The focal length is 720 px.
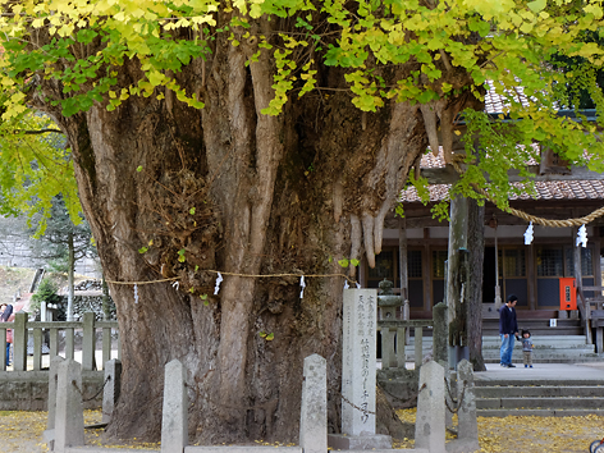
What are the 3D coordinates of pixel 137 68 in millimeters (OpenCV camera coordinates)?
(-1674, -1608, 7279)

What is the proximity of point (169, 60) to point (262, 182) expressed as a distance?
165 centimetres

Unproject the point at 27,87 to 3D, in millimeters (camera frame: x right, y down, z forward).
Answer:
(-3007, -1521, 7799)

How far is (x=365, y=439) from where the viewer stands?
23.0ft

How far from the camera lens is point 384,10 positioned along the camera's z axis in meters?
6.86

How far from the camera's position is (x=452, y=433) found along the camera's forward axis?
28.4 ft

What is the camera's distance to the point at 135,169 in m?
7.60

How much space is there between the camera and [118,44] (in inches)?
245

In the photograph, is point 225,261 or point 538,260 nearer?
point 225,261

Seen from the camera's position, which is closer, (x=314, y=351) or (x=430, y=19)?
(x=430, y=19)

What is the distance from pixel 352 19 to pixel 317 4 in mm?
428

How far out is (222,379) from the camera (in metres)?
7.51

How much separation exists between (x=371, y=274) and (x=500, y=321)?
595 cm

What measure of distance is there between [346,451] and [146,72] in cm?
407

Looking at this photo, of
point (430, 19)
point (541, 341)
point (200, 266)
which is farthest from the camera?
point (541, 341)

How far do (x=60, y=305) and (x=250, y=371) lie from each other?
72.0 feet

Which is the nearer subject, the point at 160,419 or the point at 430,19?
the point at 430,19

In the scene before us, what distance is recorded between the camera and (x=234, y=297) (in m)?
7.48

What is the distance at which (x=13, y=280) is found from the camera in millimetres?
37118

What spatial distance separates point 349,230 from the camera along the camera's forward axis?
7844mm

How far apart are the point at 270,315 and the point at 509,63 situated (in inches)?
139

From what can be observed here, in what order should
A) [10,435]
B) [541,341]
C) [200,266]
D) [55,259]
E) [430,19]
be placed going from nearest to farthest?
[430,19] < [200,266] < [10,435] < [541,341] < [55,259]

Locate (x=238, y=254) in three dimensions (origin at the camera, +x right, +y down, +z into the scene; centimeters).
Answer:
(-66, 29, 742)
